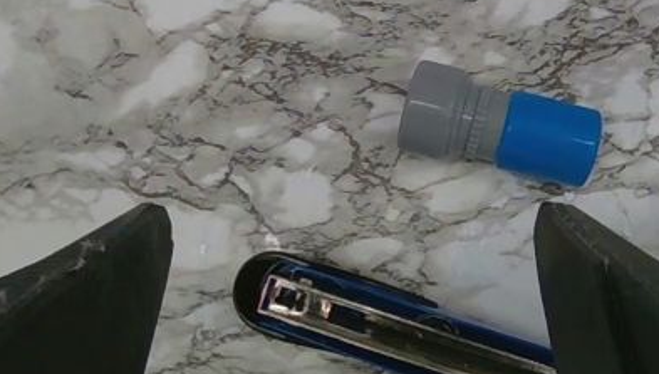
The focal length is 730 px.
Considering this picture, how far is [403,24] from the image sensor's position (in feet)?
0.885

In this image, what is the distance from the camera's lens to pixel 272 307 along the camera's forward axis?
9.55 inches

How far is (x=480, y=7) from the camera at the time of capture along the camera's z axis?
0.264 metres

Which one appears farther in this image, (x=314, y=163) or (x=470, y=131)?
(x=314, y=163)

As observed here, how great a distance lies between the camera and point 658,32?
250mm

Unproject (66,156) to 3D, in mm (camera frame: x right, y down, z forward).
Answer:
(-103, -13, 294)

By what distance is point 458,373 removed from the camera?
0.231 meters

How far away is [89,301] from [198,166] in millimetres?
172

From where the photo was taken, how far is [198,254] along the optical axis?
280 millimetres

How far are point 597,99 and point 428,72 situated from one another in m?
0.064

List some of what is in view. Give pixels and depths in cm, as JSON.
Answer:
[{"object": "blue cap", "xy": [498, 124], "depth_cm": 23.6}]

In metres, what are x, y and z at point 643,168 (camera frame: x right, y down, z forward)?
(0.111, -0.006, 0.247)

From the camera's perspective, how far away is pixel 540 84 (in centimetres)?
25.7

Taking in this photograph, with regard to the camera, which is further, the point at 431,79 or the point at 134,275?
the point at 431,79

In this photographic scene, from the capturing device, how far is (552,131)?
23.2 cm

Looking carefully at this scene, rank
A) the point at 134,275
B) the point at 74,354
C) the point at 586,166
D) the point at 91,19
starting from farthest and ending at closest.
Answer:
the point at 91,19 → the point at 586,166 → the point at 134,275 → the point at 74,354

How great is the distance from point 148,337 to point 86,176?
0.165 m

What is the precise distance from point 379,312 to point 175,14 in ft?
0.471
